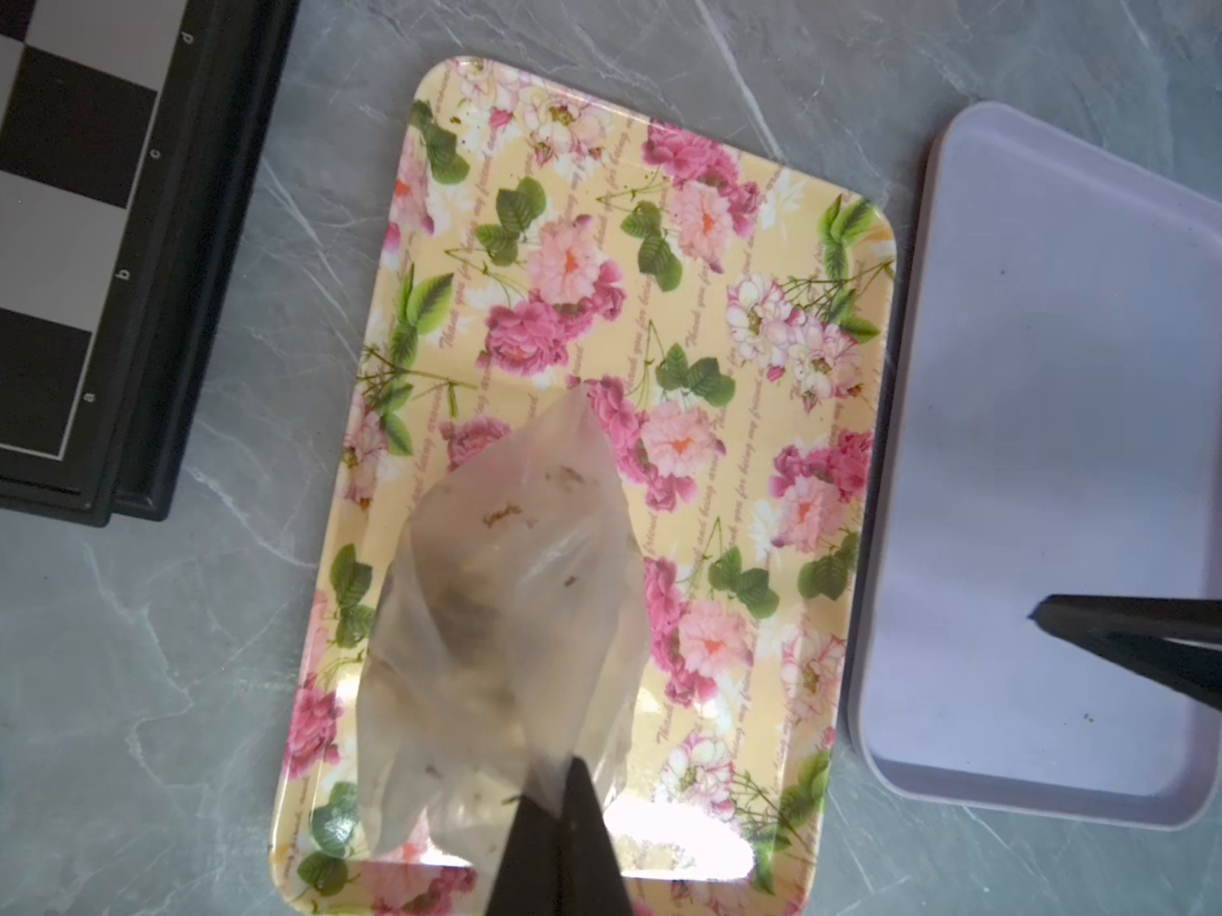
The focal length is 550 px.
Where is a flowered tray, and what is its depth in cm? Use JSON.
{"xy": [602, 252], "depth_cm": 22.7}
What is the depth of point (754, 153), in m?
0.249
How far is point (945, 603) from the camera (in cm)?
26.0
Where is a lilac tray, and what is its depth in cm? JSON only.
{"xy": [1079, 357], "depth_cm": 28.2}
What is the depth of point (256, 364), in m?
0.202
